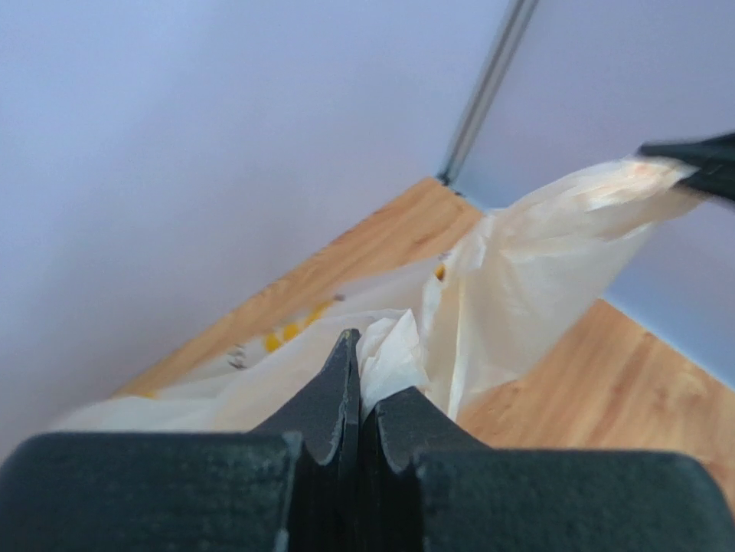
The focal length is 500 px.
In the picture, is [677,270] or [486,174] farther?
[486,174]

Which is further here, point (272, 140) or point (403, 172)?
point (403, 172)

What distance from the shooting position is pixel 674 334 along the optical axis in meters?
0.782

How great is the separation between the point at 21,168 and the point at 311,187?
334mm

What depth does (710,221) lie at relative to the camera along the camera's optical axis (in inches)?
27.46

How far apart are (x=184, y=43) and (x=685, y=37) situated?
0.601 metres

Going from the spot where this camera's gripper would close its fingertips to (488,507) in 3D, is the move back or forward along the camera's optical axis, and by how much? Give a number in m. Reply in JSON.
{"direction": "back", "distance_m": 0.117}

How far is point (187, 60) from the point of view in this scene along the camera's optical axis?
0.363 metres

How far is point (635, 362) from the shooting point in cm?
73.4

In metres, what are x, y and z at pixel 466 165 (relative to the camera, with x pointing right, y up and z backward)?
(0.181, 0.200, -0.910)

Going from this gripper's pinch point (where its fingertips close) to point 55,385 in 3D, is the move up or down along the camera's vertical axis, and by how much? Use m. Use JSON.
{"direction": "down", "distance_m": 0.081}

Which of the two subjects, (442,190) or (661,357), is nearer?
(661,357)

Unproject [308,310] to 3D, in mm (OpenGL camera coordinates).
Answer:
(-78, -46, -662)

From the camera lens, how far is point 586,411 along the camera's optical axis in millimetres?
658

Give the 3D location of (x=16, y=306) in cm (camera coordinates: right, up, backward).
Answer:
(-26.6, -2.3, -37.1)

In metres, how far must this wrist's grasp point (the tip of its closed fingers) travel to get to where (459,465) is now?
0.116

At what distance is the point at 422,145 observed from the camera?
2.620 ft

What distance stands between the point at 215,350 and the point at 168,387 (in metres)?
0.068

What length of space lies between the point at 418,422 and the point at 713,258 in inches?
31.63

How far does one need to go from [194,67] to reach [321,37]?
142mm

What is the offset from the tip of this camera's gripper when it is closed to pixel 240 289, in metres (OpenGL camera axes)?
(-0.157, 0.004, -0.471)

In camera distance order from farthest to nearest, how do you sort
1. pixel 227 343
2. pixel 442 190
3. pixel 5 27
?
pixel 442 190 → pixel 227 343 → pixel 5 27

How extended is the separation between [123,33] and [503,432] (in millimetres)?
559

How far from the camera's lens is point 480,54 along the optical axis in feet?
2.482

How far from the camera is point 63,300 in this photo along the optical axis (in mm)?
405

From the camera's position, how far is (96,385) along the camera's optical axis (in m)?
0.505

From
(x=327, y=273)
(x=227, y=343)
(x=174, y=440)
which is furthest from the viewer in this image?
(x=327, y=273)
